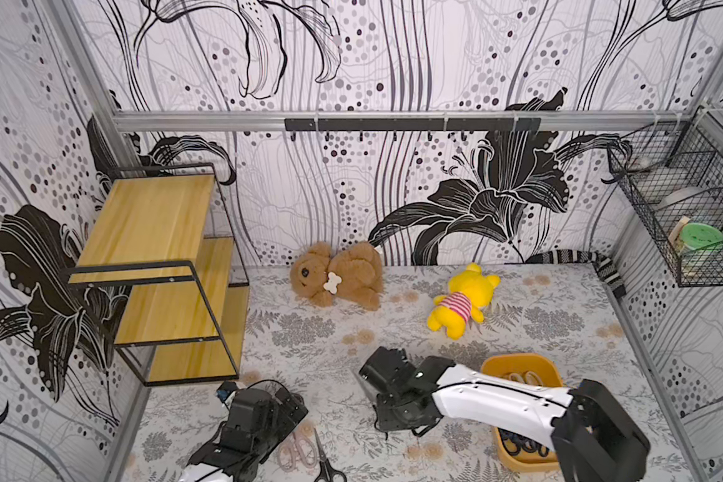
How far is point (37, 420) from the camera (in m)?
0.77
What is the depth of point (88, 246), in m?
0.80
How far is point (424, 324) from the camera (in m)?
1.11
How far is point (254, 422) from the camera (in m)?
0.69
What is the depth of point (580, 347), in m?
1.08
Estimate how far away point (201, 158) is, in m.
1.02
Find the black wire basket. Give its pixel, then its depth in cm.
(717, 218), 82.8 cm
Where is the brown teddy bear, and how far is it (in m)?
(354, 277), 1.080 m
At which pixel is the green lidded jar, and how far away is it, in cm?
(696, 235), 81.2 cm
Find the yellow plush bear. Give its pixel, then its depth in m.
(471, 292), 1.093 m
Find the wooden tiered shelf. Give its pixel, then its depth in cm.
(168, 237), 80.8 cm
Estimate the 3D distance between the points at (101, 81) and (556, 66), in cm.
87.2
